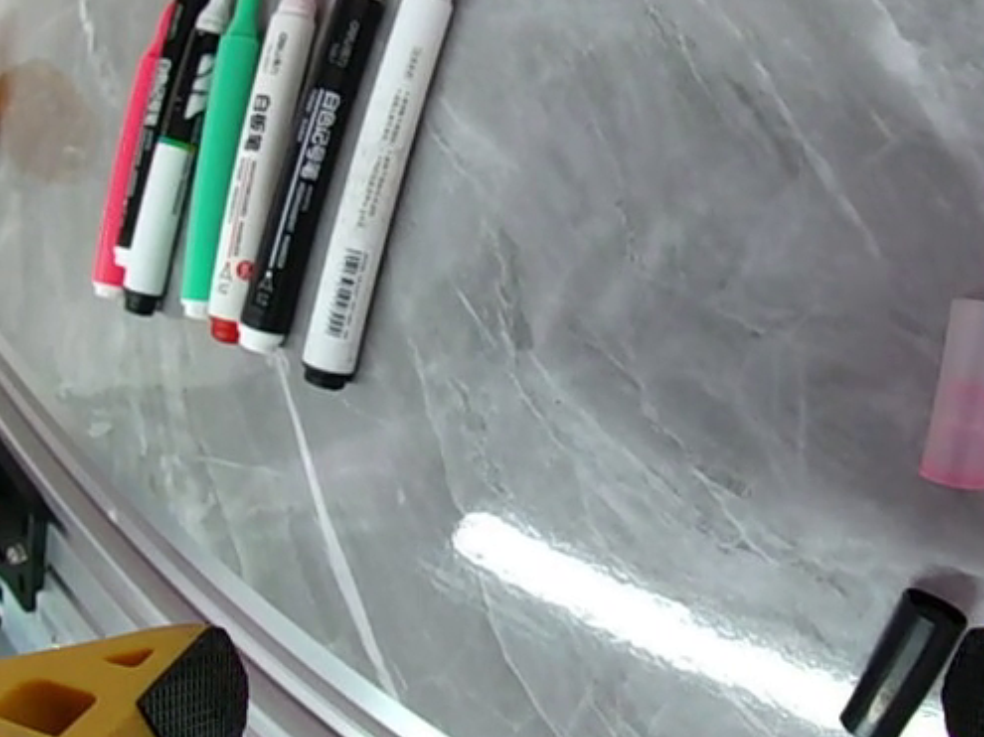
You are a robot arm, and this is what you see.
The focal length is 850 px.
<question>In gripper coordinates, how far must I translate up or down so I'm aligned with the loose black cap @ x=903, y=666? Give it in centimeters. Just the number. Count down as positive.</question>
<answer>5.1</answer>
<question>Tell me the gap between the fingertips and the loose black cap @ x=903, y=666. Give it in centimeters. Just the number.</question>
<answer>8.6</answer>
